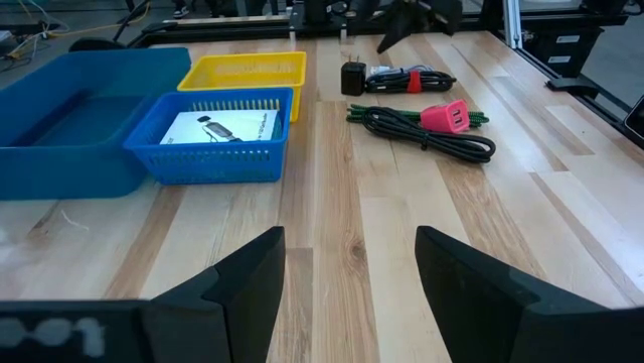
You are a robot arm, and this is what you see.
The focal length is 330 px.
Operator: To center the black adapter on the gripper's axis, what sideways and vertical motion is required?
Robot: Move 3.1 centimetres right and 5.2 centimetres up.
Operator: After going 20 centimetres forward, am I still short of the black adapter?
Robot: Yep
